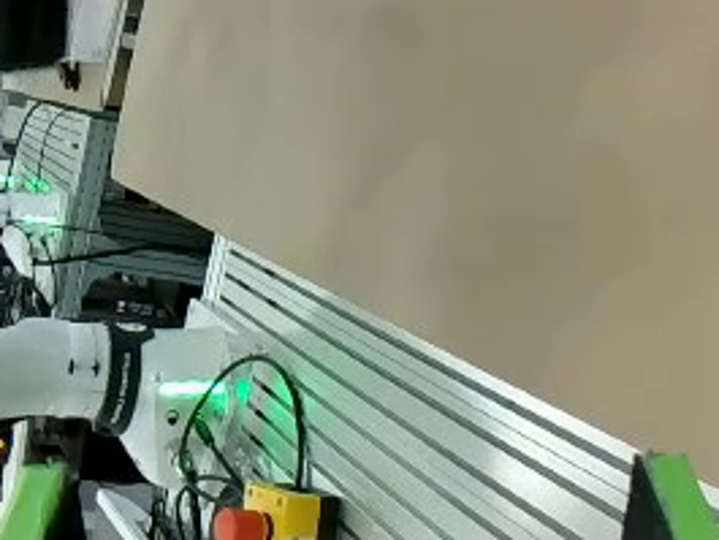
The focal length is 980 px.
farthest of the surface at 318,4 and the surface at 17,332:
the surface at 17,332
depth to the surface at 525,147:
50.1 cm
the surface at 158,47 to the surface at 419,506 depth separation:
34.6 cm
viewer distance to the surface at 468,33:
56.1 cm
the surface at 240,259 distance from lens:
115.8 cm
